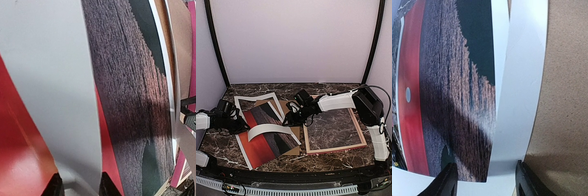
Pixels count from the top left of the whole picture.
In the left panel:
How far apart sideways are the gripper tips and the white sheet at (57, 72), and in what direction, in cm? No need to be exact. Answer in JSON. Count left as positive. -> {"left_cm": 2}
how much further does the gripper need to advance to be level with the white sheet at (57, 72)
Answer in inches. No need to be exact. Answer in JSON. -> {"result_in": 2}
